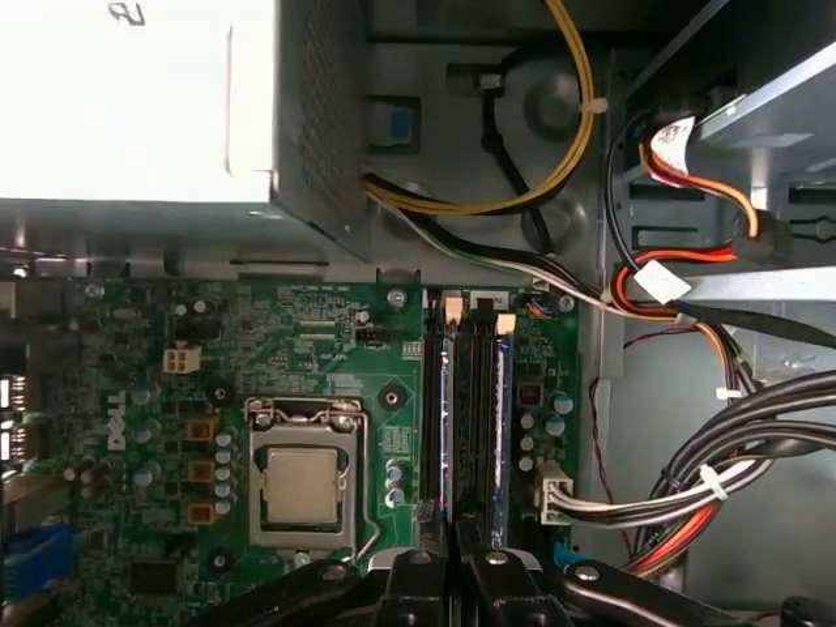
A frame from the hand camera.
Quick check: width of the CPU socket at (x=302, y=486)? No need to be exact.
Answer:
That'd be about 5 centimetres.
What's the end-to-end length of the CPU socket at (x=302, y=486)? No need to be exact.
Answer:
About 6 centimetres, I think.
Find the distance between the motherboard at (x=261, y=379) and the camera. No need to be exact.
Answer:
23 centimetres or so.
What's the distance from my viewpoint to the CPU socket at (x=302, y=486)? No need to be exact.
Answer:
Estimated at 22 centimetres.
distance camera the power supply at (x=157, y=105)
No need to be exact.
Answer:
8 centimetres.
